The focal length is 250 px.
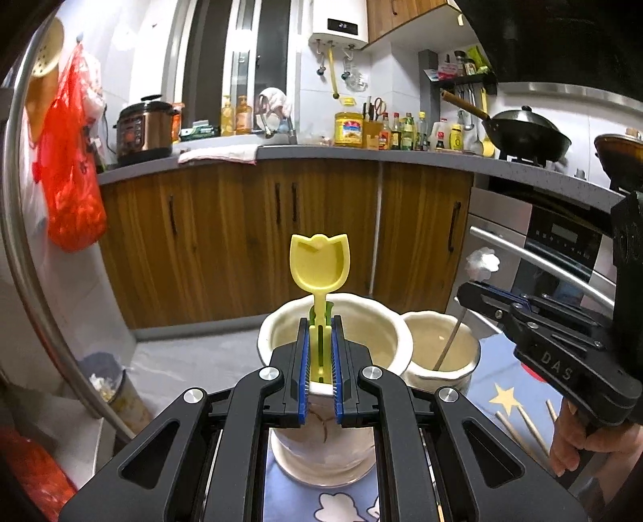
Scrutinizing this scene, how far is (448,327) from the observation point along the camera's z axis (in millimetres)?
195

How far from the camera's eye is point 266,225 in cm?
92.5

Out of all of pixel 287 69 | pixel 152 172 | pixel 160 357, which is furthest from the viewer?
pixel 287 69

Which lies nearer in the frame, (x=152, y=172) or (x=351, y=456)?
(x=351, y=456)

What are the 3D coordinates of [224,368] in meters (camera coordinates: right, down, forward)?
(-0.394, 0.418, 0.886)

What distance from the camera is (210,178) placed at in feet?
2.56

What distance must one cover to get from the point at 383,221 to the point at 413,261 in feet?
0.82

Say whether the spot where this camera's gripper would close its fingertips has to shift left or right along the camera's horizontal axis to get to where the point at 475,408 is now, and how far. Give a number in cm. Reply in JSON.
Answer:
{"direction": "right", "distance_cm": 4.8}

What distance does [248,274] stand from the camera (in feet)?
3.22

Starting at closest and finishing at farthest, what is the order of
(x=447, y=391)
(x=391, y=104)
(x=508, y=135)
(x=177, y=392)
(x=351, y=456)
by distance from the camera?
(x=447, y=391)
(x=351, y=456)
(x=508, y=135)
(x=177, y=392)
(x=391, y=104)

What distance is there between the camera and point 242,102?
120.8 centimetres

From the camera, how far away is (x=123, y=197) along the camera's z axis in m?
0.68

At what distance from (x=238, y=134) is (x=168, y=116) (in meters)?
0.52

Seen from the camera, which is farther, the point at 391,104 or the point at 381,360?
the point at 391,104

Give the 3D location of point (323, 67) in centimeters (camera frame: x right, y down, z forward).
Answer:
(0.8, -121.2, 116.1)

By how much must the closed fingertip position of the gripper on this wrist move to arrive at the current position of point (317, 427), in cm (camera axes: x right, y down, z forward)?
(-0.2, 4.9, -2.3)

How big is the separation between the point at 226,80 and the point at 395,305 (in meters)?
1.63

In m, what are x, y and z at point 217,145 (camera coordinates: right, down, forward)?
(-0.589, -0.677, 1.188)

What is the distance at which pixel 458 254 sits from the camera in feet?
2.15

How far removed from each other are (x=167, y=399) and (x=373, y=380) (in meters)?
0.97

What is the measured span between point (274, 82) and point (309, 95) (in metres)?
0.30

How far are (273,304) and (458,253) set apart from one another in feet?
2.56

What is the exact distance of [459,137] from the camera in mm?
1057

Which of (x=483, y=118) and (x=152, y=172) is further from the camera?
(x=152, y=172)

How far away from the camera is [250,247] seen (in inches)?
36.91

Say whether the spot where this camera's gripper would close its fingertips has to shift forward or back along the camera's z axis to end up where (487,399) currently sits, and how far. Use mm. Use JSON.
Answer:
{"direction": "forward", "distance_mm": 90}

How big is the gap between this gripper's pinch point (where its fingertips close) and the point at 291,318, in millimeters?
30
